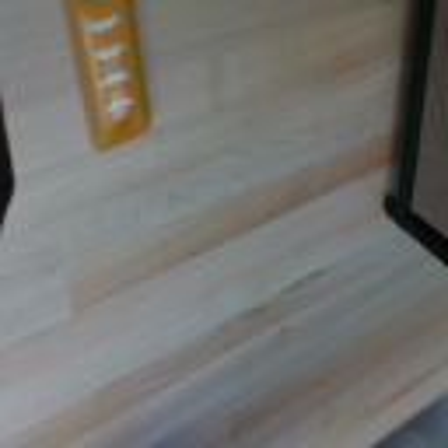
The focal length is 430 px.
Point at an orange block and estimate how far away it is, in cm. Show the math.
Position in the image: (110, 71)
Endpoints: (82, 76), (140, 65)
Apparent size = sqrt((140 - 82)^2 + (76 - 65)^2) = 59 px
True size: about 4.6 cm
Distance = focal length * true size / apparent size = 430 * 4.6 / 59 = 33.5 cm
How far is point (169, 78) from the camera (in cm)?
38.9
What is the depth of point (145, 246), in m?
0.428
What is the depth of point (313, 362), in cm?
58.9
